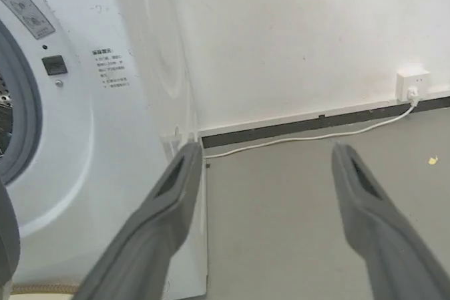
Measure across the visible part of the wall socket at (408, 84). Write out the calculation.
Physical span ≈ 10.8 cm
Edges: (396, 84), (430, 84)
Span in the image = 430 - 396 = 34 px
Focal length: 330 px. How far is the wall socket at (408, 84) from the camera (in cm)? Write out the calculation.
Depth = focal length × physical span / span in the image = 330 × 10.8 / 34 = 104.8 cm
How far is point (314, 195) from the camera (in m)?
0.841
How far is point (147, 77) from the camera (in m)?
0.406
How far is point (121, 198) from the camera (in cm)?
46.4
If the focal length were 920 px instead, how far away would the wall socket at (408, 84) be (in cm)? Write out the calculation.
Depth = focal length × physical span / span in the image = 920 × 10.8 / 34 = 292.2 cm
